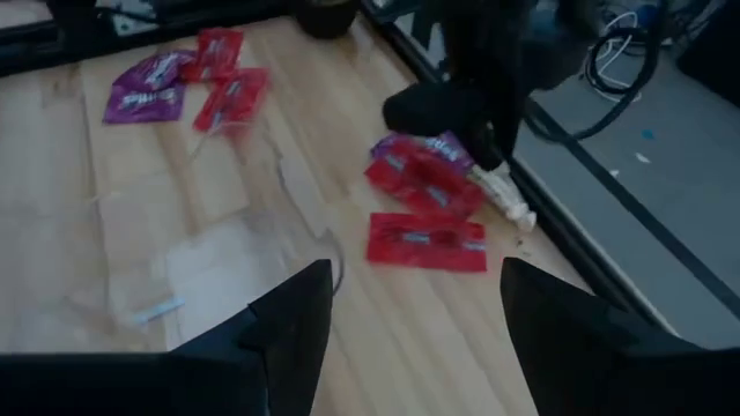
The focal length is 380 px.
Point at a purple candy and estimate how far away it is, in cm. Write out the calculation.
Location: (134, 108)
Endpoints: (108, 105), (182, 102)
Span in the image = √((182 − 108)² + (105 − 102)²) = 74 px
Actual span ≈ 8.5 cm
Distance = focal length × actual span ÷ span in the image = 380 × 8.5 ÷ 74 = 43.6 cm
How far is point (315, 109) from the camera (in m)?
0.46
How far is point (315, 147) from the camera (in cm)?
42.2
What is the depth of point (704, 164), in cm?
162.4
